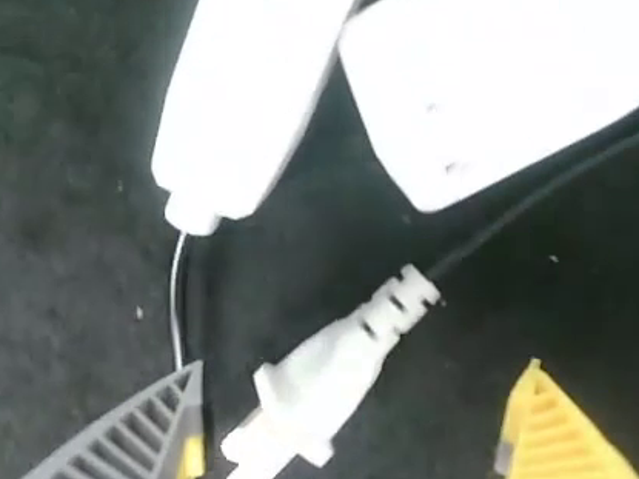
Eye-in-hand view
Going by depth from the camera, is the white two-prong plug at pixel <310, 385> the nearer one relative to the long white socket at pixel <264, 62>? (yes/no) No
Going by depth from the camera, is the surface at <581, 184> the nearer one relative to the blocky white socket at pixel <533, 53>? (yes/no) No
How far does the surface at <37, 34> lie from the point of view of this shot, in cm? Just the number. 14
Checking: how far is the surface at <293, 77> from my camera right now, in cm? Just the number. 11
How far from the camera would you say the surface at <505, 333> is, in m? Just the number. 0.14
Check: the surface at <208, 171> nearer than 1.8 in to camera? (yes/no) No
